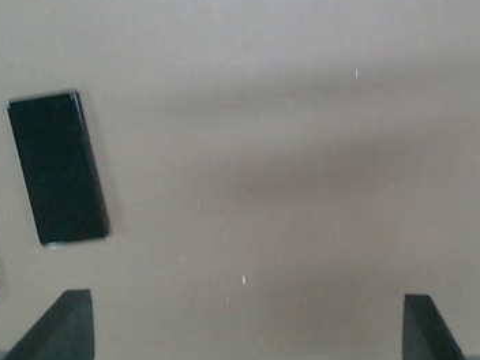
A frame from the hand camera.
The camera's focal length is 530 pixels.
the phone at (49, 131) width across = 2.9 inches
the phone at (49, 131) length estimate = 6.1 inches
